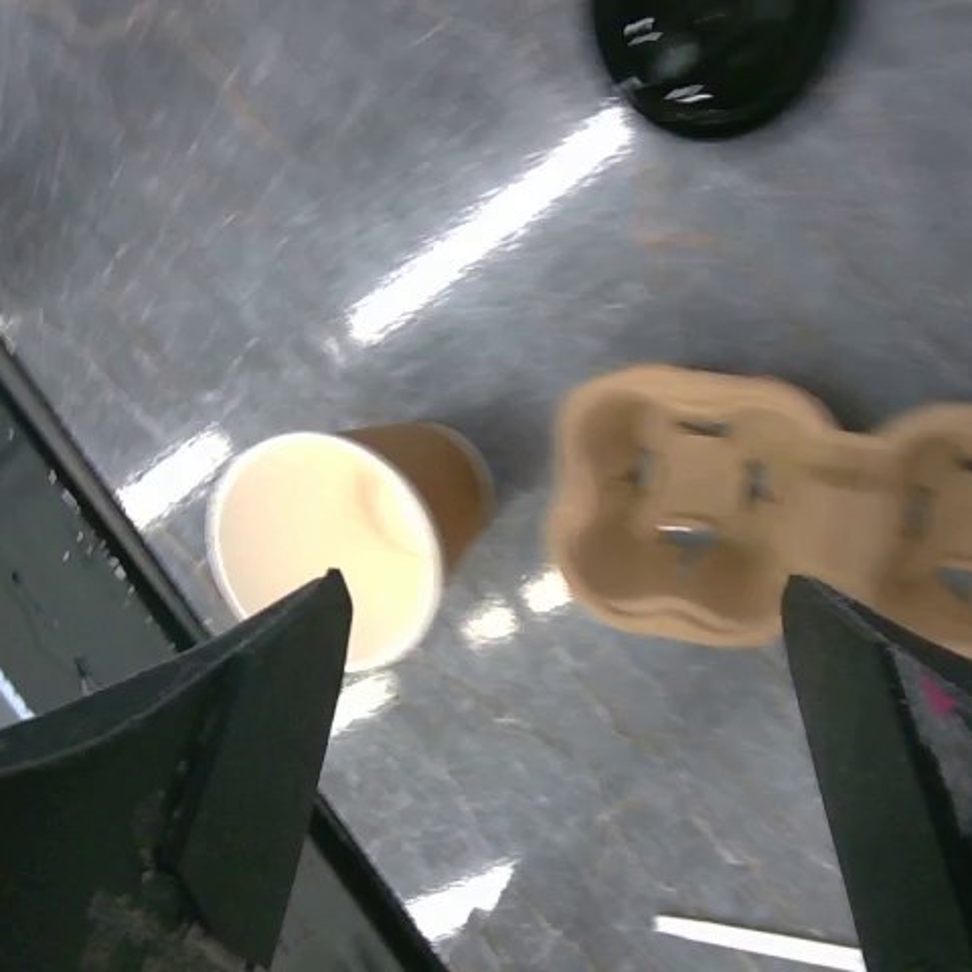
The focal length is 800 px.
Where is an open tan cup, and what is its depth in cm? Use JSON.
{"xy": [325, 547], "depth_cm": 33.4}
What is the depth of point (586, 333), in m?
0.326
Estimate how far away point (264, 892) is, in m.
0.108
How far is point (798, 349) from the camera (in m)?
0.308
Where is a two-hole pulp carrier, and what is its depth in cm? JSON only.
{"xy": [863, 509], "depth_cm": 27.2}
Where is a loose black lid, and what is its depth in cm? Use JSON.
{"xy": [717, 39], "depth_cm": 28.1}
